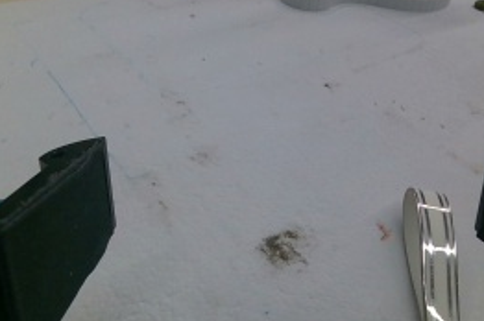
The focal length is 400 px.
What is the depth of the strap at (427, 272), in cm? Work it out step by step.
Physical span ≈ 2.0 cm
Edges: (411, 275), (457, 269)
Apparent span = √((457 − 411)² + (275 − 269)²) = 46 px
Depth = focal length × physical span / apparent span = 400 × 2.0 / 46 = 17.4 cm
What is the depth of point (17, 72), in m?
0.280
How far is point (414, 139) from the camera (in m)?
0.274
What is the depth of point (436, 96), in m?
0.323
